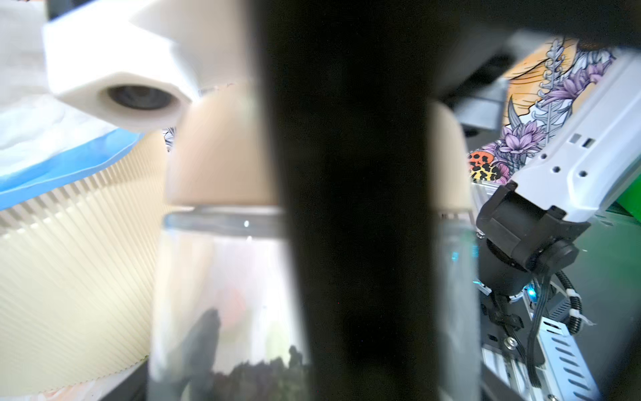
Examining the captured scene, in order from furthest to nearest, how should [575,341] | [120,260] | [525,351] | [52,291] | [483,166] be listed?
[483,166] > [575,341] > [525,351] > [120,260] > [52,291]

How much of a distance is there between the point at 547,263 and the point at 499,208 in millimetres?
63

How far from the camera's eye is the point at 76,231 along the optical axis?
0.157m

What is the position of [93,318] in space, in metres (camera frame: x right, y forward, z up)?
(-0.186, 0.190, -0.099)

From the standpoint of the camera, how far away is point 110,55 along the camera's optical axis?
0.197ft

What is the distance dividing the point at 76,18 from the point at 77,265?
0.177 m

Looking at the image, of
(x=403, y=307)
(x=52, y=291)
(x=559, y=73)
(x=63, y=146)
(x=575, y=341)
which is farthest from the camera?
(x=559, y=73)

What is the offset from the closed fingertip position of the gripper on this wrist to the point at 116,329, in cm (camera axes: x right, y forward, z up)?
(-18.5, 11.5, -6.9)

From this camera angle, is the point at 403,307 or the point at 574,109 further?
the point at 574,109

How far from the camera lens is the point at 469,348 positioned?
24.2cm

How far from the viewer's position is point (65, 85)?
0.195 feet

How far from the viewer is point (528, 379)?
24.6cm

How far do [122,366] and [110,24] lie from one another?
1.021ft

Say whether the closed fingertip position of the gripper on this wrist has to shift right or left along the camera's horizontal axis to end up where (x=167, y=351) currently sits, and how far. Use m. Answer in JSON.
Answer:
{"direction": "left", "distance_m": 0.044}

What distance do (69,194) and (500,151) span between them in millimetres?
710

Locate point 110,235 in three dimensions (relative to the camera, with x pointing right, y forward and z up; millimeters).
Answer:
(-162, 179, -31)

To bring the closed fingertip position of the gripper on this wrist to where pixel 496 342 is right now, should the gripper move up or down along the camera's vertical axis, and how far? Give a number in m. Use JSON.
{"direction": "down", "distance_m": 0.116}

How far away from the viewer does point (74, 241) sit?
0.516 ft

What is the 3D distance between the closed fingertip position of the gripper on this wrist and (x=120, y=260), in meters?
0.192

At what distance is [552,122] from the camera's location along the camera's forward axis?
46.5 cm

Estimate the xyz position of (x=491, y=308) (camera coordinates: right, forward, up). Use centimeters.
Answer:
(23.5, 29.6, -14.1)

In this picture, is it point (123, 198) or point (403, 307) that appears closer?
point (403, 307)

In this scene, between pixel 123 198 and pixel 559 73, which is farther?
pixel 559 73

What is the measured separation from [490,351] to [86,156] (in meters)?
0.420

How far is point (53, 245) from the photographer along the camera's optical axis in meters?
0.148

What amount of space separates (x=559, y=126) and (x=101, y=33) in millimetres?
697

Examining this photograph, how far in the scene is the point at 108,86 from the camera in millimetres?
63
